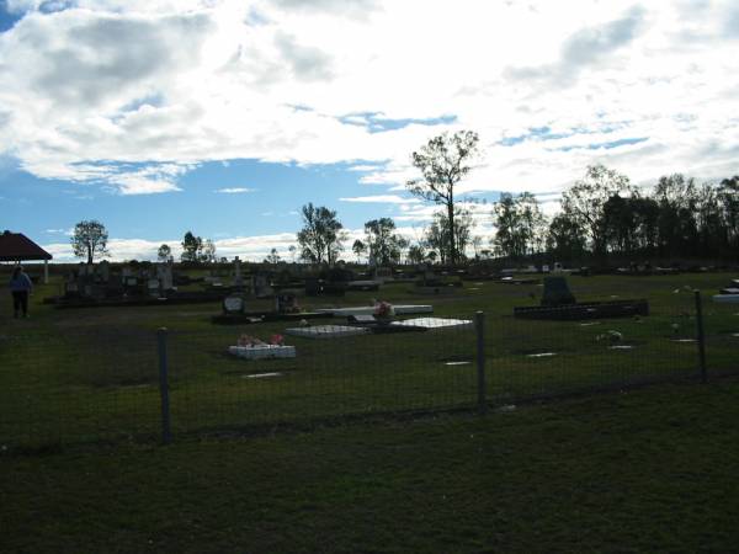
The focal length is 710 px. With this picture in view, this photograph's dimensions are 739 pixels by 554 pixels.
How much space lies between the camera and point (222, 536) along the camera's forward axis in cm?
477

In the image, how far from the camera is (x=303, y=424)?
7.85 meters

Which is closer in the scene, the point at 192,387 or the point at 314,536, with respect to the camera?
the point at 314,536

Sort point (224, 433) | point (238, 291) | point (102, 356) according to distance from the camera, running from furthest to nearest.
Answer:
point (238, 291)
point (102, 356)
point (224, 433)

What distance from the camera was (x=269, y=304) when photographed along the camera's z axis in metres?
33.5

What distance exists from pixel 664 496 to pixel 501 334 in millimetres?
11807

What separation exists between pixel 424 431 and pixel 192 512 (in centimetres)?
290

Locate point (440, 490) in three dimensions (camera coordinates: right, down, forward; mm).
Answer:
(556, 1676, 5602)

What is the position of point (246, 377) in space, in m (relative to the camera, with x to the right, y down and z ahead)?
(-1.98, 1.62, 11.52)

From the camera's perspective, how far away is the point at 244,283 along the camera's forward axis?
140 feet

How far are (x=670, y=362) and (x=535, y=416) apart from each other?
4.96 m

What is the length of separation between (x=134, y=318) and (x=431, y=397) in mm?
20009

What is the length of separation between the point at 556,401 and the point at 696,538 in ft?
14.1

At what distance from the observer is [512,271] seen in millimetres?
72625

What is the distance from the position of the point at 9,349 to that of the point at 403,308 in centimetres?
1490

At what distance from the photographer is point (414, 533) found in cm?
475

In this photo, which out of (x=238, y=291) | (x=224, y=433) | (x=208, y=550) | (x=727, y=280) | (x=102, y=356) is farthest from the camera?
(x=727, y=280)

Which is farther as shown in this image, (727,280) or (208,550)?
(727,280)

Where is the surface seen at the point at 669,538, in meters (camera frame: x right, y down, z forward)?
(1.94, 1.70, 4.62)

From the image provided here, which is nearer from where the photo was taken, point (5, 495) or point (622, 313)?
point (5, 495)

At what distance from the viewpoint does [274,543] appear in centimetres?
463

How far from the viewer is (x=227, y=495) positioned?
18.2ft

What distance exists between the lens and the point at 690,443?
6.88 meters
